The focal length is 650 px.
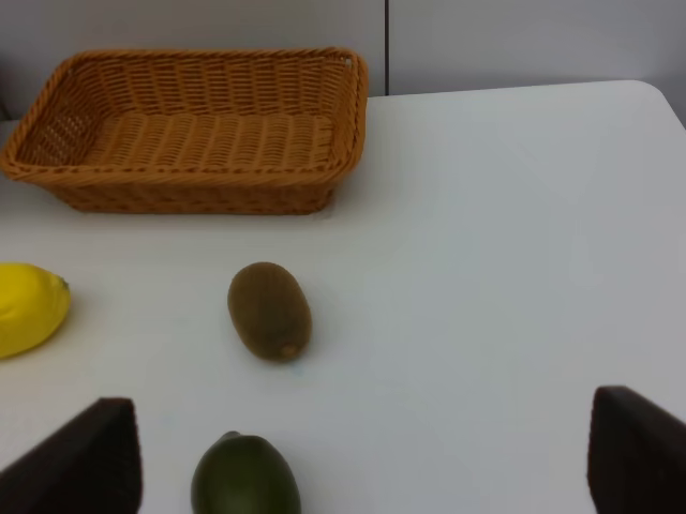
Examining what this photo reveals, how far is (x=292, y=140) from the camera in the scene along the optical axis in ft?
2.044

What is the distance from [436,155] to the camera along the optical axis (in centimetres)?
59.5

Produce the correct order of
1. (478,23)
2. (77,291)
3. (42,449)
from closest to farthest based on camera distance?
1. (42,449)
2. (77,291)
3. (478,23)

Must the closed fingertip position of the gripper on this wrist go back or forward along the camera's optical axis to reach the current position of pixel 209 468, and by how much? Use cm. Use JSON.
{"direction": "forward", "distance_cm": 22.3}

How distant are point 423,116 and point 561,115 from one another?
131 millimetres

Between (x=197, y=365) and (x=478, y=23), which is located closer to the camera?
(x=197, y=365)

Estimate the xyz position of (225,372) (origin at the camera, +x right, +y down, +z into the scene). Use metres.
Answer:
(-0.081, 0.077, 0.443)

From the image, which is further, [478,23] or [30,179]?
[478,23]

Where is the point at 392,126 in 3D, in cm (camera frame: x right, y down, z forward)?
(4.5, -12.6, 62.5)

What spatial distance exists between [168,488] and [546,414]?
23.6 centimetres

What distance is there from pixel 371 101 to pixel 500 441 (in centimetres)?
37.3

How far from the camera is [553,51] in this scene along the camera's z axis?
2.134 ft

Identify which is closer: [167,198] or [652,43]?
[167,198]

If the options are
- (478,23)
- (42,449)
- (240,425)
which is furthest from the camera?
(478,23)

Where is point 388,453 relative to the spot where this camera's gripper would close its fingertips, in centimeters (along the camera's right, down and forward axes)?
(2.4, 9.0, 28.1)

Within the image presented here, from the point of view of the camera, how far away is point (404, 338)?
0.457 m

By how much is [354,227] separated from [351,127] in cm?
8.0

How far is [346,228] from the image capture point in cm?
53.4

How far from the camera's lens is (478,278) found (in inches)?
19.45

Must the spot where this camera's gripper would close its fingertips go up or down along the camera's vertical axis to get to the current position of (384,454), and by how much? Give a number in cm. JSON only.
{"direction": "down", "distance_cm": 9.0}

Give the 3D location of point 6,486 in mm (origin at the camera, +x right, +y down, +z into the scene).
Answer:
(-47, 32, 92)

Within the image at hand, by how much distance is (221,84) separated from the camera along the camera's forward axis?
63.8 centimetres

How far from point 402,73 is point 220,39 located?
184 mm

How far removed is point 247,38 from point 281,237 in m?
0.231

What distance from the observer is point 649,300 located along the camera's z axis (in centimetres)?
47.6

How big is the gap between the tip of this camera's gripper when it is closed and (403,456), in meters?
0.295

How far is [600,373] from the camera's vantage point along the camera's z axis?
435 millimetres
